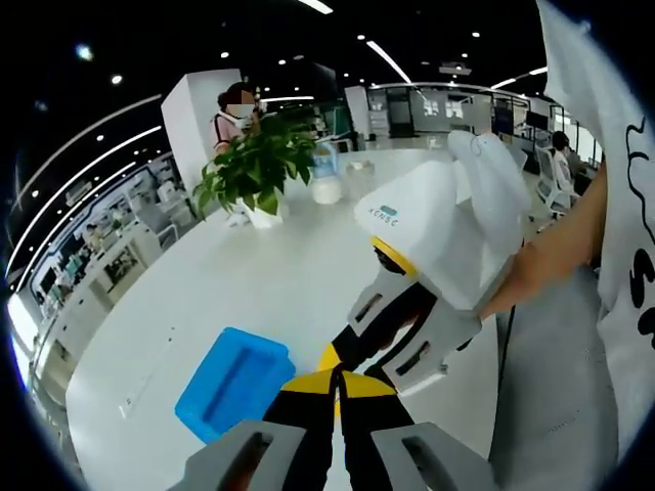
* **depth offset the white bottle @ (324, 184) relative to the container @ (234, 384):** 392 mm
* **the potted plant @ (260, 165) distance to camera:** 480 mm
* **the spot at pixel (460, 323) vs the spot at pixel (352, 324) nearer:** The spot at pixel (460, 323)
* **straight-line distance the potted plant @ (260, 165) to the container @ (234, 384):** 484 mm
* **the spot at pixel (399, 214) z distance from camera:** 85 mm
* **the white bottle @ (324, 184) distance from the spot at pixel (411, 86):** 5230 mm
